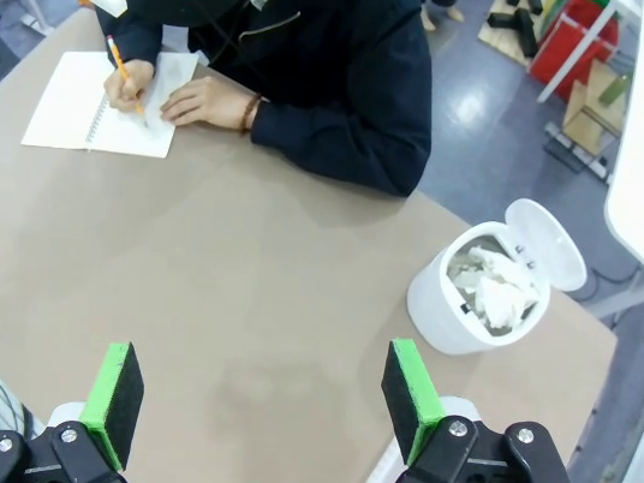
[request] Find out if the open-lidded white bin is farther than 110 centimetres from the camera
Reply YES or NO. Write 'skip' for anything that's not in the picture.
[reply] NO
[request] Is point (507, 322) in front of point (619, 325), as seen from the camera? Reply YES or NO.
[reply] YES
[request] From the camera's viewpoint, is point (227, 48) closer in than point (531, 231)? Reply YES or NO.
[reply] NO
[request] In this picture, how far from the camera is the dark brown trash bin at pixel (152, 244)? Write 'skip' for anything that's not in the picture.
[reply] skip
